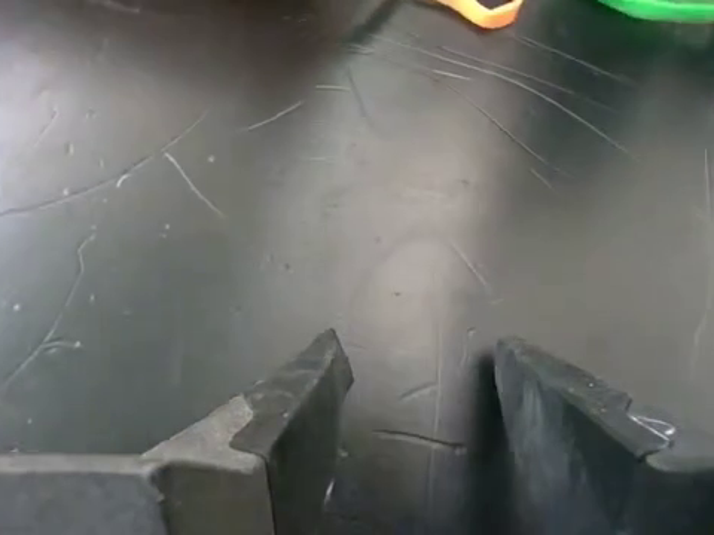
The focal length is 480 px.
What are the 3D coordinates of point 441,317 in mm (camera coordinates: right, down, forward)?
(20, 12, 112)

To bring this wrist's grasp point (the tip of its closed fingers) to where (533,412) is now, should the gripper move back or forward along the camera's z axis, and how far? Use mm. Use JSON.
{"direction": "back", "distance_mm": 25}

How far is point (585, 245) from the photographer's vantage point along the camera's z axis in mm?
118

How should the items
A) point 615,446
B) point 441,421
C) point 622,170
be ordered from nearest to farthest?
point 615,446 → point 441,421 → point 622,170

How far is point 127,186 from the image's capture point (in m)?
0.119

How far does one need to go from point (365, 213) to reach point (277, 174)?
0.079 ft

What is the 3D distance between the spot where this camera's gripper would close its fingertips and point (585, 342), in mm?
40

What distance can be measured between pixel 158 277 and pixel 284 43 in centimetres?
7.2

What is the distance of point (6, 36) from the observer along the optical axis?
5.16 inches

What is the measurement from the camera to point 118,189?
119mm

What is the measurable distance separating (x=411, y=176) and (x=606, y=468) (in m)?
0.081

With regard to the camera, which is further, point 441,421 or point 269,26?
point 269,26

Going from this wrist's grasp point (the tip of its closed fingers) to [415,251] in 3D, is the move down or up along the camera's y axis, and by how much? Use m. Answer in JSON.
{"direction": "up", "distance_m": 0.024}

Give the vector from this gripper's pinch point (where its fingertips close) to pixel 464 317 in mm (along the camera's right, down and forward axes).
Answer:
(11, -9, 4)

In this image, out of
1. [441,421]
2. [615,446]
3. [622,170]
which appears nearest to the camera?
[615,446]

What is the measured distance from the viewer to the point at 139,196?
0.119 metres

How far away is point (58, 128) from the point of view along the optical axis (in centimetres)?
12.3

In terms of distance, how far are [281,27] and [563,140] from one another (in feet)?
0.275

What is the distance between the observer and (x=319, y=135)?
0.126 meters

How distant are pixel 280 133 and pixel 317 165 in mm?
13

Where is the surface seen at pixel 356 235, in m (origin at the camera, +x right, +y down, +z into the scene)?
(0.000, -0.008, 0.118)

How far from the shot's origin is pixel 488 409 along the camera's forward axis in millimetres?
106

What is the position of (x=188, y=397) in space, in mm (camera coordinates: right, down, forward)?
(-36, 28, 105)

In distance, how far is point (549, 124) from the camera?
12.9cm

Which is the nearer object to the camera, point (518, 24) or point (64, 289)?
point (64, 289)

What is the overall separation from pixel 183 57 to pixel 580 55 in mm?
112

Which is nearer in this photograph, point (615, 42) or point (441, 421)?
point (441, 421)
